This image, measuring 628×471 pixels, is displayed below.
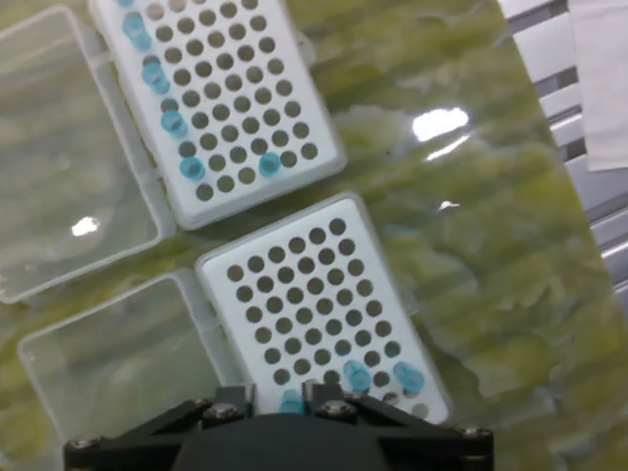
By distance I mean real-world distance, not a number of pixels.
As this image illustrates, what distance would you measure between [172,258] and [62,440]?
0.378ft

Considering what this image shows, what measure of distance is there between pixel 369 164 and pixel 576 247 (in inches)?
5.13

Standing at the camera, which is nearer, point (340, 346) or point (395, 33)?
point (340, 346)

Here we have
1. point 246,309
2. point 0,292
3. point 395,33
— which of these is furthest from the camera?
point 395,33

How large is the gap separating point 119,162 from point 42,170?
0.04 m

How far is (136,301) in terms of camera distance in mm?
324

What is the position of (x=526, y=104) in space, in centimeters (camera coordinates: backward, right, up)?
(-34.7, 12.2, 7.6)

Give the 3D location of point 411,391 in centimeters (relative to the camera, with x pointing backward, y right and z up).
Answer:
(-27.6, 4.5, -7.2)

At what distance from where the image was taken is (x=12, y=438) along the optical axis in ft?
1.04

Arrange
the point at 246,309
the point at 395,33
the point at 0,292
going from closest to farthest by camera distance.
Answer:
the point at 246,309, the point at 0,292, the point at 395,33

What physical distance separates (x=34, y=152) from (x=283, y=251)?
0.15m

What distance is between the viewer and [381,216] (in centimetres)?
33.9

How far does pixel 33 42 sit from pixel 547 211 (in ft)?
0.99

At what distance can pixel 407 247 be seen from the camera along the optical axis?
341mm

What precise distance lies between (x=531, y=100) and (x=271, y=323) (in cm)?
20.1

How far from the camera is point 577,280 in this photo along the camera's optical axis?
0.35 metres

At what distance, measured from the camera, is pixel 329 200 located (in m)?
0.29

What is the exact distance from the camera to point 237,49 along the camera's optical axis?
27.4 centimetres

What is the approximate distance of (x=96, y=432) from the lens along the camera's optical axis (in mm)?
322

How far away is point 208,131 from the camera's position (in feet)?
0.90

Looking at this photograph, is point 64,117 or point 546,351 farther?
point 546,351

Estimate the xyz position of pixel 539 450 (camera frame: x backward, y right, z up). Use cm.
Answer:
(-35.1, 13.0, -12.4)

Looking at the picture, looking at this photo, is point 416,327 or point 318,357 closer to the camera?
point 318,357
